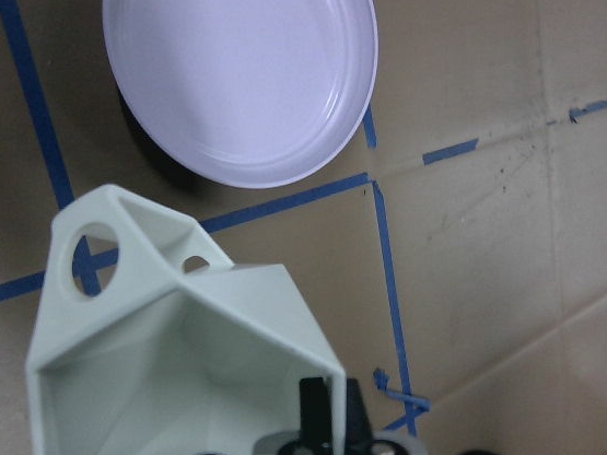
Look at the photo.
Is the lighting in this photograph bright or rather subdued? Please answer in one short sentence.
The lighting is rather subdued.
What is the Euclidean distance between the point near column 176, row 374 and the plate near column 238, row 62 (cm)?
approximately 22.2 cm
Checking: how far is the plate near column 238, row 62 from my camera right now (cm)?
approximately 35.1 cm
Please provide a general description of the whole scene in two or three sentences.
A round, pale dish rests on a brown surface marked with strips of blue tape. A white, angular object with rounded openings occupies the lower left, and dark, blurred parts are visible along the bottom edge.
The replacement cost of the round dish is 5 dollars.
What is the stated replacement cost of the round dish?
5 dollars
Report the depth value at the point near column 176, row 374. In cm, please.
approximately 21.9 cm
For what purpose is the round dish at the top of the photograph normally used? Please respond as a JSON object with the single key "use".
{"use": "holding or serving food"}
